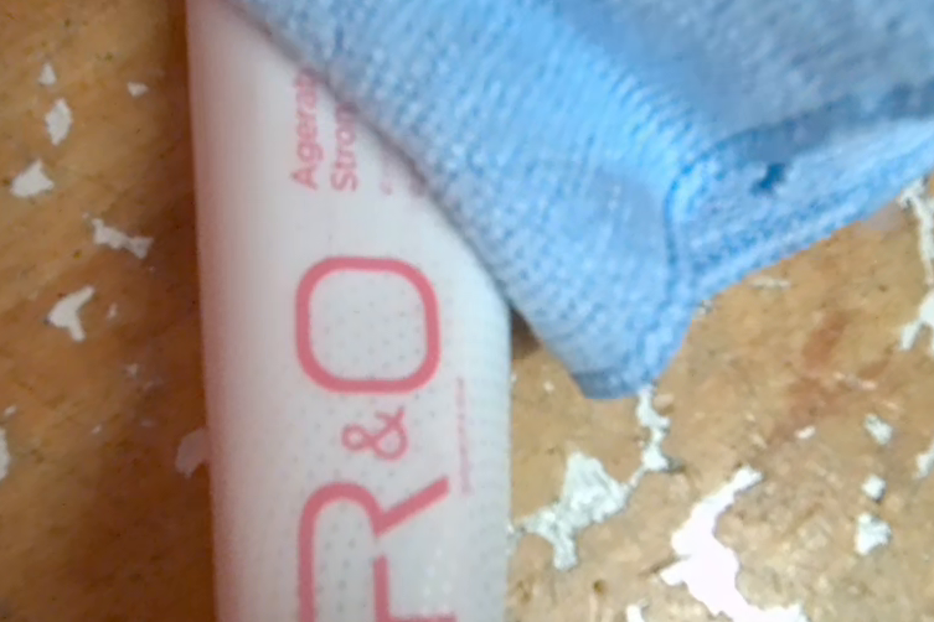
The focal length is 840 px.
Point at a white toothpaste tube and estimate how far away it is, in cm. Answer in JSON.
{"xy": [357, 321], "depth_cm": 8.4}
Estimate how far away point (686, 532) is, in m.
0.116
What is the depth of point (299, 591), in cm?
8.2
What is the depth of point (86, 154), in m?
0.108
